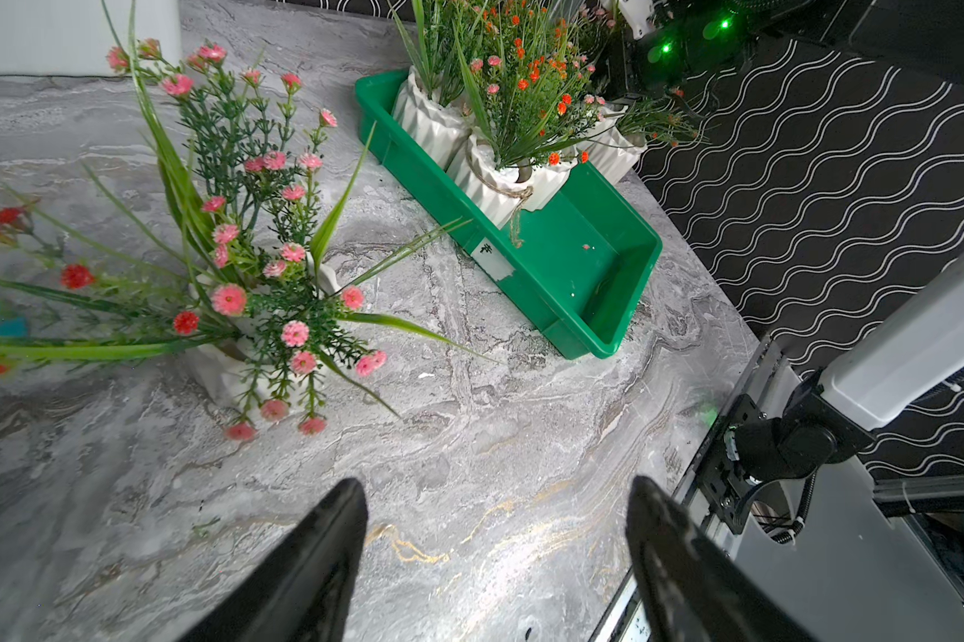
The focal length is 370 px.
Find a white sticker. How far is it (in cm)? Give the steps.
Location: (493, 258)
Endpoints: (477, 246), (507, 277)
Span in the image = sqrt((507 - 477)^2 + (277 - 246)^2) = 43 px
True span ≈ 4.6 cm
Depth = focal length * true span / span in the image = 370 * 4.6 / 43 = 39.6 cm
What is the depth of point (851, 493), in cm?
59.3
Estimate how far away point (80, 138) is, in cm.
28.9
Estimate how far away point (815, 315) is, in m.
0.65
